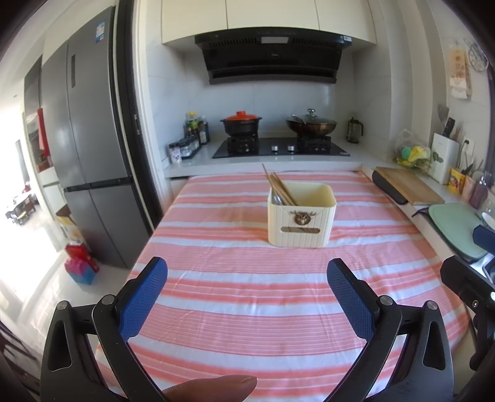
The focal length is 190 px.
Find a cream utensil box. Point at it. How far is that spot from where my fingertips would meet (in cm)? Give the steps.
Where the fingertips would meet: at (245, 254), depth ≈ 13.1 cm
Cream utensil box: at (305, 226), depth ≈ 43.3 cm
Forward = object depth − fingertip depth = 43.3 − 13.1 = 30.2 cm
Right of the fingertips ≈ 14.0 cm
Down from the fingertips ≈ 1.7 cm
Straight-line distance = √(forward² + right² + down²) = √(30.2² + 14.0² + 1.7²) = 33.3 cm
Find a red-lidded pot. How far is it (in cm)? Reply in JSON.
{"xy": [241, 124], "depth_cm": 101.3}
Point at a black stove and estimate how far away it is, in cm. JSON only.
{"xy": [250, 145], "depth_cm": 107.0}
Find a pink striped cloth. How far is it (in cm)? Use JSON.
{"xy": [241, 305], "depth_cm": 34.4}
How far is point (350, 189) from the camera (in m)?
0.704
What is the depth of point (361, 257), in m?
0.409
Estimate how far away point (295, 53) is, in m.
0.886
